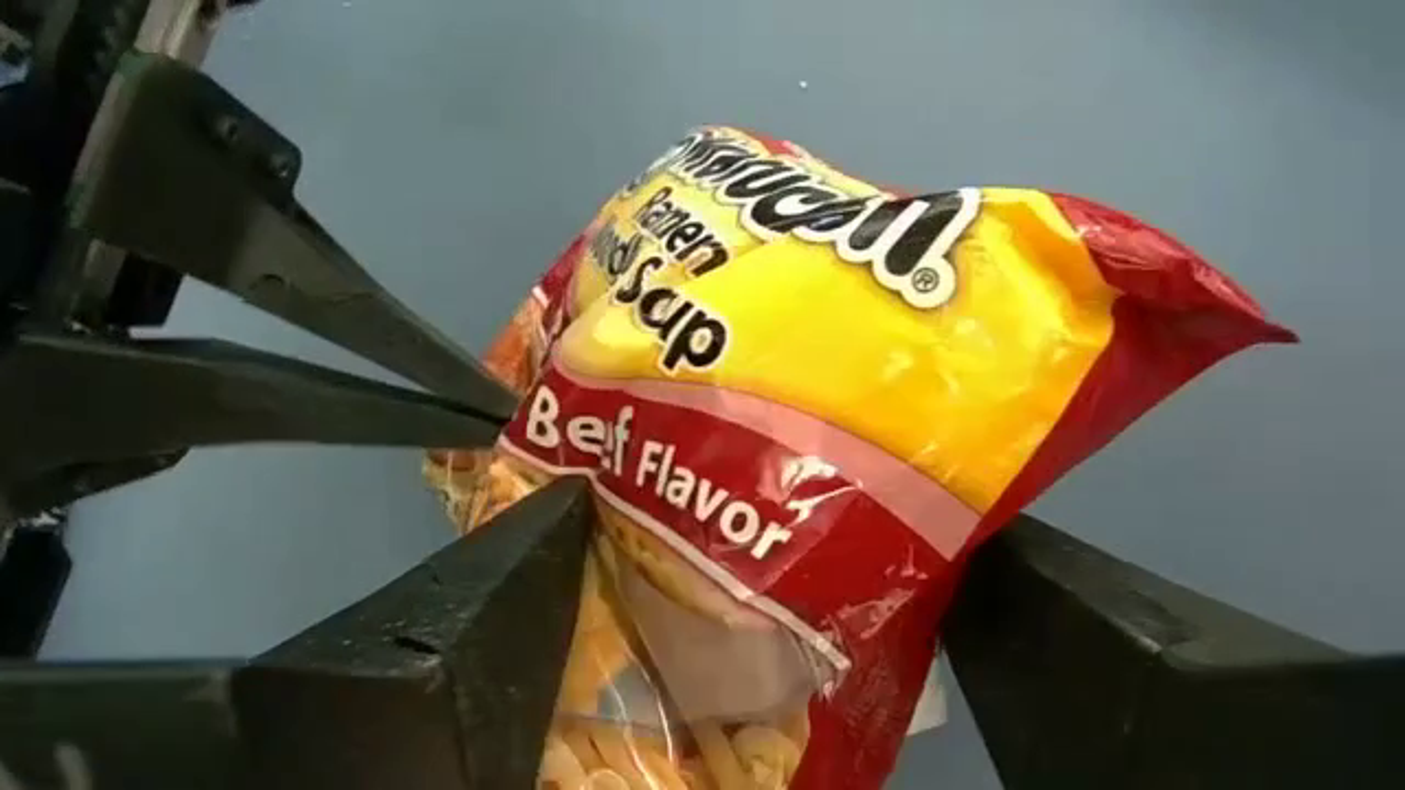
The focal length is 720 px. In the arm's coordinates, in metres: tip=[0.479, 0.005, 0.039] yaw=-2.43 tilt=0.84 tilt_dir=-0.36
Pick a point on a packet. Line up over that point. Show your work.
Packet: at (881, 376)
Where the gripper would land: (766, 515)
Error right in the image ≈ 0.024 m
Error up in the image ≈ 0.010 m
Image right, in the arm's axes = (cos(yaw), sin(yaw)) = (cos(-2.43), sin(-2.43)) = (-0.757, -0.653)
Image up, in the arm's axes = (-sin(yaw), cos(yaw)) = (0.653, -0.757)
Move = error right × image right + error up × image up = 0.024 × (-0.757, -0.653) + 0.010 × (0.653, -0.757) = (-0.012, -0.023) m
Goal = tip + move = (0.479, 0.005) + (-0.012, -0.023) = (0.467, -0.018) m
Distance to move = √((-0.012)² + (-0.023)²) = 0.026 m
Lined up before moving (within 0.02 m)? 0.026 ≥ 0.02, so no
